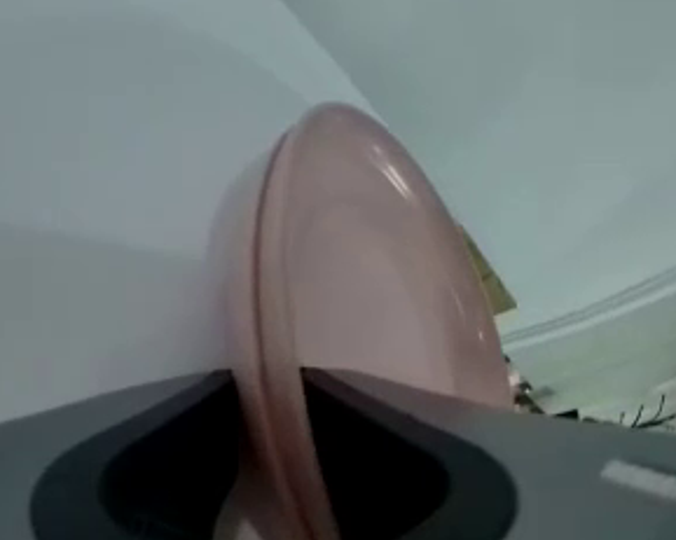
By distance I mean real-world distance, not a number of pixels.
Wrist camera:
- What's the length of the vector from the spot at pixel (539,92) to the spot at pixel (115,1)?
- 0.638 metres
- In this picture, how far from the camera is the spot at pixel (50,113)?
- 0.081 metres
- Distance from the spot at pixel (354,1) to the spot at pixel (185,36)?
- 0.367 metres
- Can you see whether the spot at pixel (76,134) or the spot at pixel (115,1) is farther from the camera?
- the spot at pixel (115,1)
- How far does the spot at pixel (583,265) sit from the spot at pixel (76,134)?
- 1.187 metres
